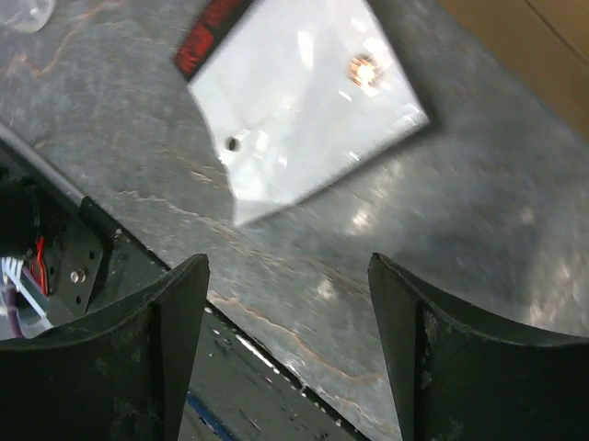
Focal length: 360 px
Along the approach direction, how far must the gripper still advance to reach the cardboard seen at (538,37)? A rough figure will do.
5 centimeters
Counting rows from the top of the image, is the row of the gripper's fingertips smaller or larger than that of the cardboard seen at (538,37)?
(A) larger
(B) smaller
(A) larger
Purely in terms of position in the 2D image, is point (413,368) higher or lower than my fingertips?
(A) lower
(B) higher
(A) lower
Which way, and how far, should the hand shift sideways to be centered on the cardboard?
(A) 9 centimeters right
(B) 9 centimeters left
(A) 9 centimeters right
